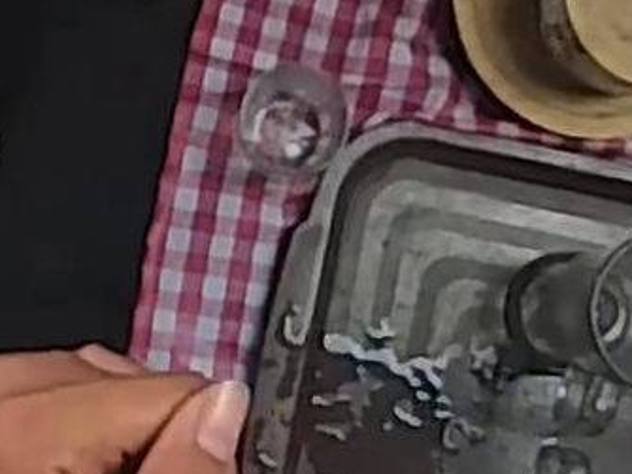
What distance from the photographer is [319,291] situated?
720 millimetres

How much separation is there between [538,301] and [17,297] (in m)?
0.29

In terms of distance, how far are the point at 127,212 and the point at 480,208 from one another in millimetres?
198

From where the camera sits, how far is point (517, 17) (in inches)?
28.37

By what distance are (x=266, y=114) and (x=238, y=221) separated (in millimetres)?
61

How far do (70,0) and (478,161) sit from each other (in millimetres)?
239

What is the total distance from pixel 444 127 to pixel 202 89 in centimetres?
13.5

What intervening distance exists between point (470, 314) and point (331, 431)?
0.10 meters

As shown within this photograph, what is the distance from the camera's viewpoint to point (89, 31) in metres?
0.70

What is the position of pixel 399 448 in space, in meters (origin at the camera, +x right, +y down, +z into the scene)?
(0.047, 0.120, 0.733)

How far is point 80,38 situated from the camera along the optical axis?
0.70m

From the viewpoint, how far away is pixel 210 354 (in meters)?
0.72

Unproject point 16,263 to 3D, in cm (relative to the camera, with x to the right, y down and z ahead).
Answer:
(-16.2, 1.4, 69.9)

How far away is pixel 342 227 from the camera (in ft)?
2.38

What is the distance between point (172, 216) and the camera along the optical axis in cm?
71.8

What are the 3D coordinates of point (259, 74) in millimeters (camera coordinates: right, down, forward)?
(-32, -89, 724)

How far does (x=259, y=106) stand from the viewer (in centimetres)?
72.4

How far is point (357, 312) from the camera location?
0.73 m
